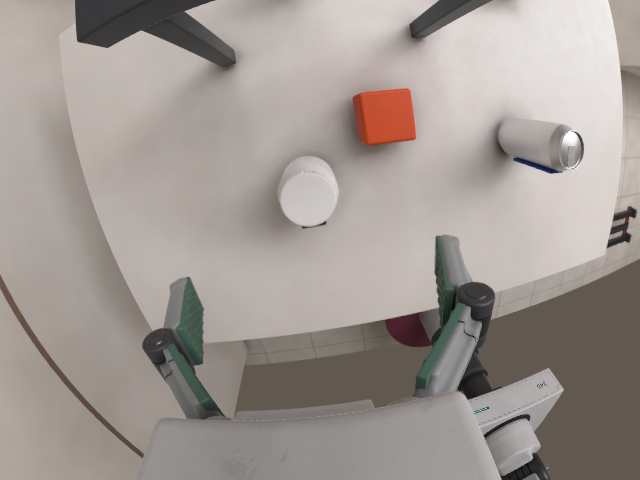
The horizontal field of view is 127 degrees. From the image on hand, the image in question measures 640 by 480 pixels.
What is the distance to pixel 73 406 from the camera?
1.284 feet

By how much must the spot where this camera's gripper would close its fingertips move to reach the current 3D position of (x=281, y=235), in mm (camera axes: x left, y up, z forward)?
(49, 26, 238)

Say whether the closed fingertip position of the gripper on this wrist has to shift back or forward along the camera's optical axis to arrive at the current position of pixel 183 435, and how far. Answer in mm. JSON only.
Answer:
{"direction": "back", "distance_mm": 106}

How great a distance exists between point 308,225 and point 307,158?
0.09 metres

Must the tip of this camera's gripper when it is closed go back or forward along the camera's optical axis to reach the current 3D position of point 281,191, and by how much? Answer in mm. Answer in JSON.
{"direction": "forward", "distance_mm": 121}

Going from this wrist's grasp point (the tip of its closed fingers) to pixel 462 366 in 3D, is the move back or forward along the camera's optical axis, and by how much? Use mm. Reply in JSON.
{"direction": "back", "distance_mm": 78}

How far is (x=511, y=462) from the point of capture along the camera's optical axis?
471 mm

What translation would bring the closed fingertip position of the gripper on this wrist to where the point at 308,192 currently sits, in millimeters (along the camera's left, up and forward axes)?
(7, 66, 122)

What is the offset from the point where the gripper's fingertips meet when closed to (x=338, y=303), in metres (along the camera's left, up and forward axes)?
(-0.033, -0.080, 0.289)

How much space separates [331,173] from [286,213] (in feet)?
0.21

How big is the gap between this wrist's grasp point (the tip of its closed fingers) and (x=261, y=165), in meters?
0.24

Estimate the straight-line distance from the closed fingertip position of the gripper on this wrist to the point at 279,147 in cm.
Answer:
23.6

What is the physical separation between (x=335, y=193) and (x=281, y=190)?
0.176 feet

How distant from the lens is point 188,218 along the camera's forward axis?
379 millimetres

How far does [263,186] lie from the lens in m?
0.36

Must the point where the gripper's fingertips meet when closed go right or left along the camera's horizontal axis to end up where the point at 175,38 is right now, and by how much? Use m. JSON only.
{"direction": "left", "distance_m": 0.104}

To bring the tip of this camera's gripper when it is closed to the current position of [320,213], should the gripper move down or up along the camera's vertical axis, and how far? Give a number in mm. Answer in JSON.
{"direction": "up", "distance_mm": 47}

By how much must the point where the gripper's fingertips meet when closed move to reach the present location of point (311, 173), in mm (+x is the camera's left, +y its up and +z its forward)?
(4, 84, 115)

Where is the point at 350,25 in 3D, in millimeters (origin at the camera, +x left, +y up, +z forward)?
(-37, 261, 282)

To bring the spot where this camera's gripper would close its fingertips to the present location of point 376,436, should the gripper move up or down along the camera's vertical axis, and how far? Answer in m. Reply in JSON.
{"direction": "down", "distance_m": 0.019}
